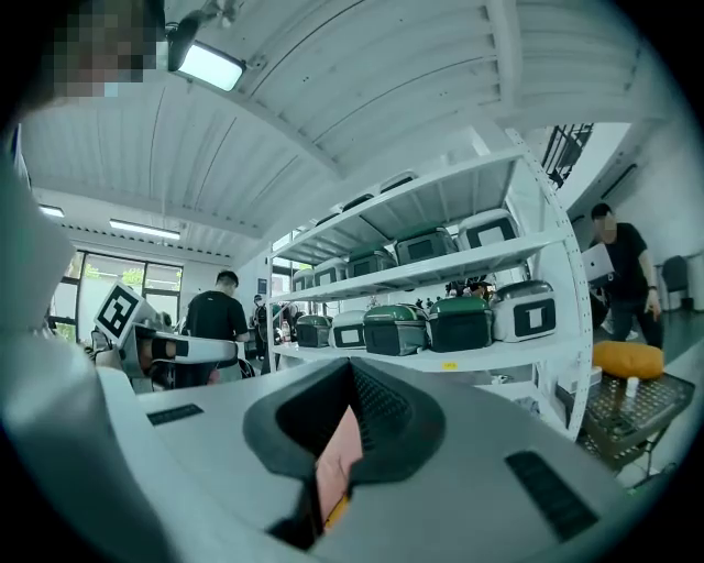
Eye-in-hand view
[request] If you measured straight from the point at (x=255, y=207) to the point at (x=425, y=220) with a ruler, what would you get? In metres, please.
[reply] 2.46
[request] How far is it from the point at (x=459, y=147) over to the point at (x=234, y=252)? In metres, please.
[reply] 4.66
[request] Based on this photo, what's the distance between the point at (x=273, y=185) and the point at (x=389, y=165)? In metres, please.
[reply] 1.50
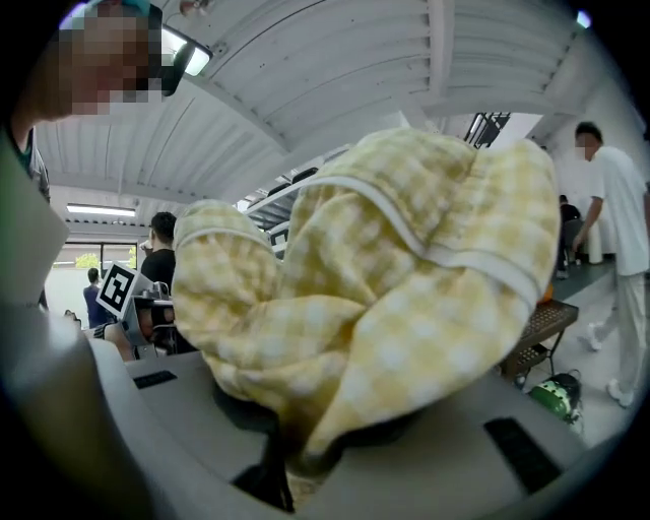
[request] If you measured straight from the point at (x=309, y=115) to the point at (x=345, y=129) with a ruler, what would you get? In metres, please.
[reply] 0.46
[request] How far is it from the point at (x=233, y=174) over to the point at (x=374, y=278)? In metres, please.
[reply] 2.87
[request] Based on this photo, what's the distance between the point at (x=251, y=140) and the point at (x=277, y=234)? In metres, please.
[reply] 1.39
